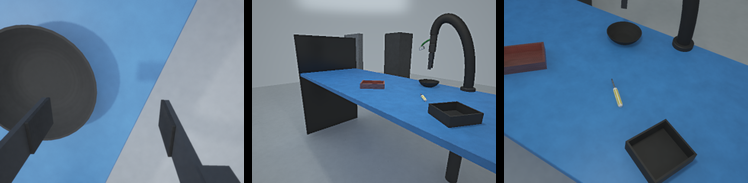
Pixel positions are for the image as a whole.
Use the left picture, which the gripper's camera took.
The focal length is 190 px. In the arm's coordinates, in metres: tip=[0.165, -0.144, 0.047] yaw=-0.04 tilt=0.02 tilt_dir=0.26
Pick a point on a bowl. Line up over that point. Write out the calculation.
Bowl: at (44, 75)
Spot straight below the gripper: (111, 70)
Offset right in the image ≈ -0.090 m
Offset up in the image ≈ -0.007 m
Image right, in the arm's axes = (cos(yaw), sin(yaw)) = (cos(-0.04), sin(-0.04)) = (0.999, -0.040)
Image up, in the arm's axes = (-sin(yaw), cos(yaw)) = (0.040, 0.999)
Move = offset right * image right + offset up * image up = -0.090 * (0.999, -0.040) + (-0.007) * (0.040, 0.999) = (-0.090, -0.003) m
Target = tip + move = (0.165, -0.144) + (-0.090, -0.003) = (0.075, -0.147) m
Distance to move = sqrt((-0.090)^2 + (-0.003)^2) = 0.090 m
Lined up to begin with (within 0.02 m)? 0.090 >= 0.02, so no
